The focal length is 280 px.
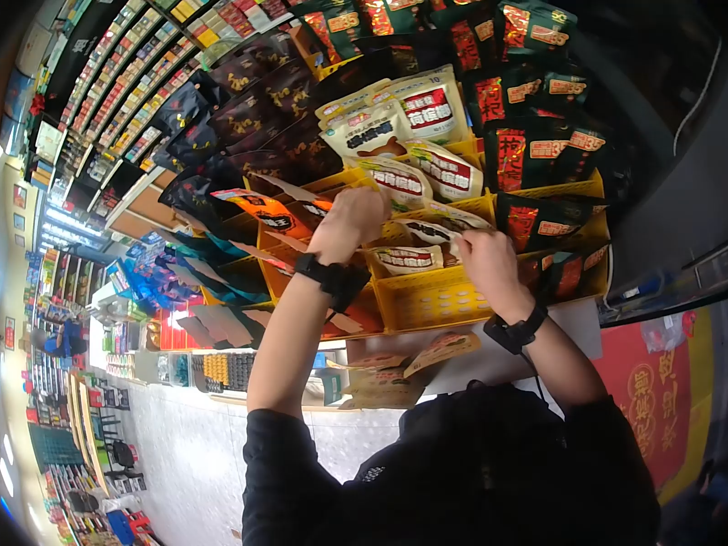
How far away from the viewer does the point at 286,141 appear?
1.573 feet

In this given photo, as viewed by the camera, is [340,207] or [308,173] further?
[308,173]

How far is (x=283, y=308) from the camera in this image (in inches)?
12.42

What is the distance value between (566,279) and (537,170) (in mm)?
212

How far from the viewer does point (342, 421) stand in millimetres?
1504

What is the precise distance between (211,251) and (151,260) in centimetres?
28.1

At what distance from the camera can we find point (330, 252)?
327mm

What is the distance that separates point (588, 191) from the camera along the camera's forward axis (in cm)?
40.0

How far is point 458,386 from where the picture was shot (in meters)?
0.593

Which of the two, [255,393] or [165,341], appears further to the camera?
[165,341]

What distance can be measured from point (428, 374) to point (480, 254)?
38.5cm

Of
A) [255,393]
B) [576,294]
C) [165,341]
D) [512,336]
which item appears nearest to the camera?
[255,393]

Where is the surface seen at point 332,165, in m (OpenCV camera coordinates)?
(-0.070, -0.239, 0.586)

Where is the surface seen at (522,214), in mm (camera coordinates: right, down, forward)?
(254, -94, 389)

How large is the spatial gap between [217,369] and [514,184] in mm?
893

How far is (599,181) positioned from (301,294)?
1.928 ft

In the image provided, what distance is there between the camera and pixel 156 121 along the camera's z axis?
1.807 feet

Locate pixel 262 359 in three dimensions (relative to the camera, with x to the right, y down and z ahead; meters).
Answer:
(-0.119, 0.101, 0.300)

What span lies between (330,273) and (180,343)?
0.849 metres

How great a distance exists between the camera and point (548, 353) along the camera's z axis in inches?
11.83

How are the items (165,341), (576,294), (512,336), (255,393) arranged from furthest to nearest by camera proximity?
1. (165,341)
2. (576,294)
3. (512,336)
4. (255,393)

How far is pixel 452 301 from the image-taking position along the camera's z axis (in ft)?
2.136
